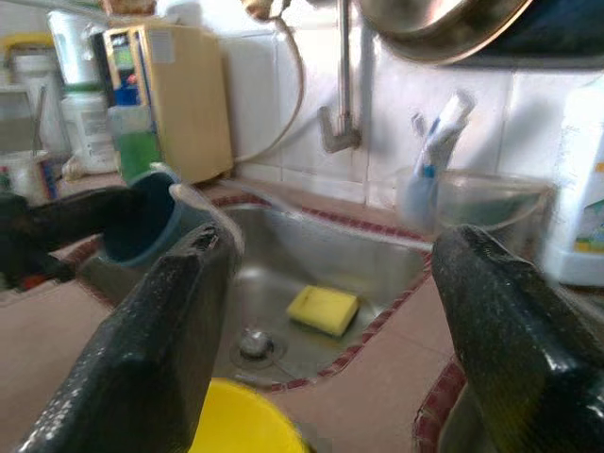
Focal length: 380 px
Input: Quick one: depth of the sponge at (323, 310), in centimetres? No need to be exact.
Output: 59 centimetres.
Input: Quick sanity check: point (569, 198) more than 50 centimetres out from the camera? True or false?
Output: False.
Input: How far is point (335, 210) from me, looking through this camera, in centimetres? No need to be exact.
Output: 62 centimetres.
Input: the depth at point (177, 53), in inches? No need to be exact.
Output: 25 inches.
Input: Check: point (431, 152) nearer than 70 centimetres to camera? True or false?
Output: True.
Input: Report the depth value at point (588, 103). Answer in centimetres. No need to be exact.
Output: 35 centimetres.
